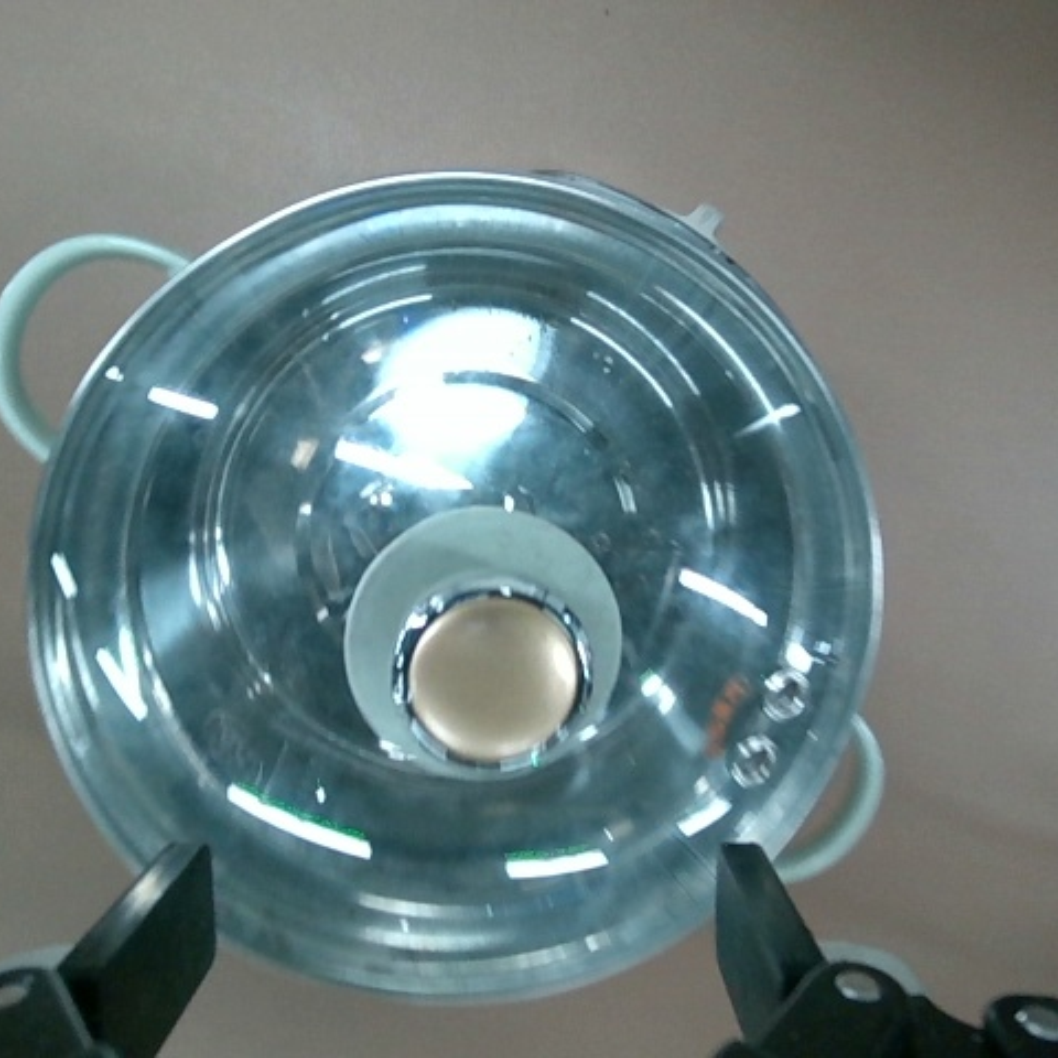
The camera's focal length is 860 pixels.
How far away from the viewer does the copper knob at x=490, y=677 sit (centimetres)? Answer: Its depth is about 19.1 cm.
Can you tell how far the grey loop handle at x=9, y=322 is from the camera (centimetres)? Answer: It's about 23.7 cm away.
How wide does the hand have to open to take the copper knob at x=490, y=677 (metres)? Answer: My estimate is 0.039 m.
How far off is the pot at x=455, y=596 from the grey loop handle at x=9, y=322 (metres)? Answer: Around 0.154 m.
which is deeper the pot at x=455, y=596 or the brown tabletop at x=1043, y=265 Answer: The brown tabletop, by depth.
